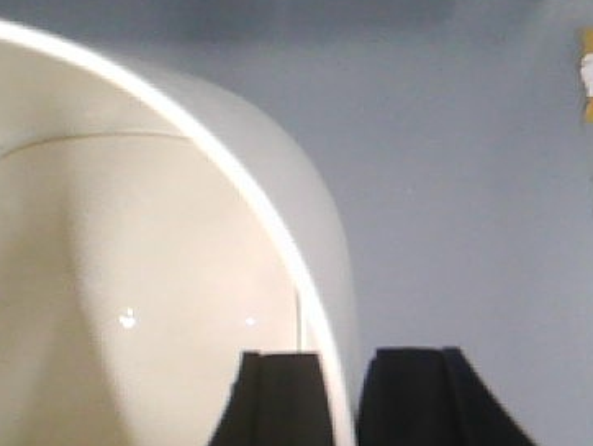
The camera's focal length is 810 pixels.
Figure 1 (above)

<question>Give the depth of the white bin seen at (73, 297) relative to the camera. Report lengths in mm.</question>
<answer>Approximately 178 millimeters</answer>
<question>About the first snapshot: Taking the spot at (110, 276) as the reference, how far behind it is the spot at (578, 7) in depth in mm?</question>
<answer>Approximately 1006 millimeters</answer>
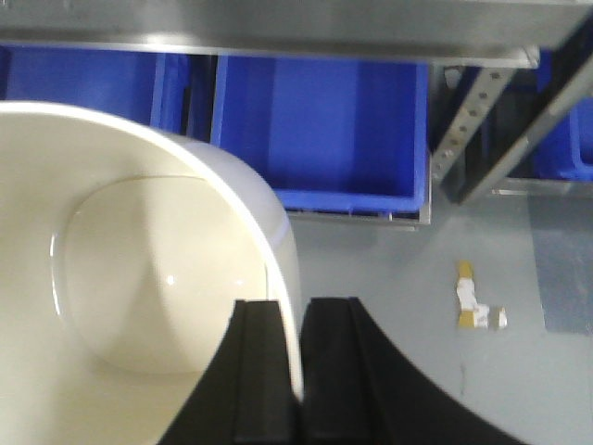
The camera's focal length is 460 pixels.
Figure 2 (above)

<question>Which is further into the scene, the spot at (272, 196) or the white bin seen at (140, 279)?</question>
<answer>The white bin seen at (140, 279)</answer>
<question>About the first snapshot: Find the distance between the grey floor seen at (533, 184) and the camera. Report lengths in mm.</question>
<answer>Approximately 1116 millimeters</answer>
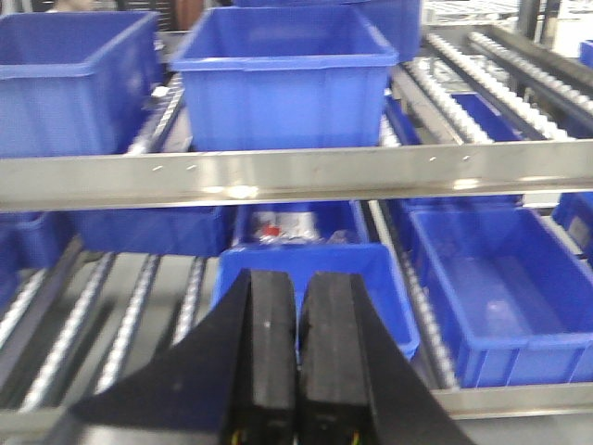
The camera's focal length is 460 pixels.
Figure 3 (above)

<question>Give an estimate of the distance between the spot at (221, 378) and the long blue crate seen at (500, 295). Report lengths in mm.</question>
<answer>Approximately 1369 millimeters</answer>
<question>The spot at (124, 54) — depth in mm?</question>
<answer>Approximately 892 millimeters</answer>
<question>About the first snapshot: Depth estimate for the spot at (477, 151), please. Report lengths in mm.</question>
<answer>Approximately 1141 millimeters</answer>
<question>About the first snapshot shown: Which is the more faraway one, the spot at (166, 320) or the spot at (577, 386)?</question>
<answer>The spot at (577, 386)</answer>
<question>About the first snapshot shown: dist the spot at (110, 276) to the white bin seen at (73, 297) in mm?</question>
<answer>Approximately 10 millimeters</answer>
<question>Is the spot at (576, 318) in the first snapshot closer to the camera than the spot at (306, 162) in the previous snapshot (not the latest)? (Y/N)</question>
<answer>N</answer>
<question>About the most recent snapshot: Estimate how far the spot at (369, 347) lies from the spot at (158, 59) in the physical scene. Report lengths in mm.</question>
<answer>Approximately 1174 millimeters</answer>
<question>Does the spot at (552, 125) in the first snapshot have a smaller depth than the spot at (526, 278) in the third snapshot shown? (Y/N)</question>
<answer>Y</answer>
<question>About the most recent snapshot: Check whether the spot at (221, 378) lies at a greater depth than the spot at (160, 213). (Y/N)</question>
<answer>N</answer>
